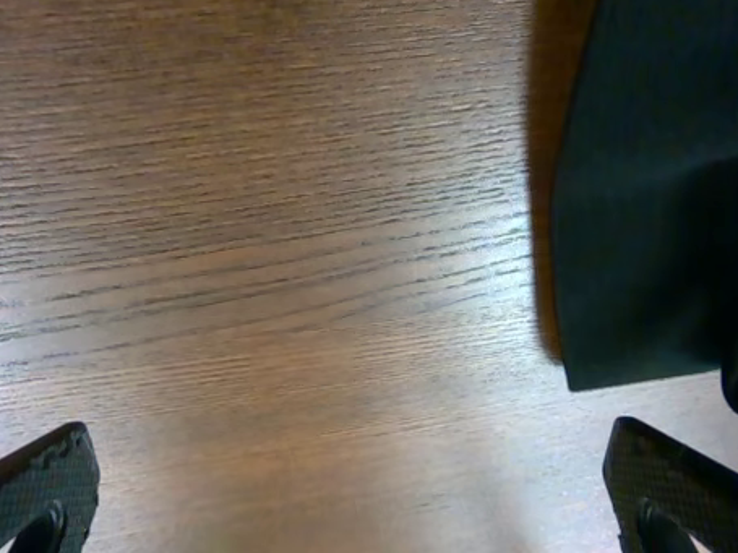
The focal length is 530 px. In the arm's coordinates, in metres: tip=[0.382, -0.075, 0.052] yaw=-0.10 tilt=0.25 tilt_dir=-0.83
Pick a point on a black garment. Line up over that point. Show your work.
Black garment: pixel (712, 205)
Going straight down, the gripper lands at: (309, 251)
Error right in the image ≈ 0.118 m
Error up in the image ≈ 0.009 m
Image right, in the arm's axes = (cos(yaw), sin(yaw)) = (cos(-0.10), sin(-0.10)) = (0.995, -0.100)
Image up, in the arm's axes = (-sin(yaw), cos(yaw)) = (0.100, 0.995)
Move = error right * image right + error up * image up = 0.118 * (0.995, -0.100) + 0.009 * (0.100, 0.995) = (0.118, -0.003) m
New position = tip + move = (0.382, -0.075) + (0.118, -0.003) = (0.500, -0.078) m
Length of the move = sqrt(0.118^2 + (-0.003)^2) = 0.118 m
Lined up to begin with (within 0.02 m)? 0.118 >= 0.02, so no
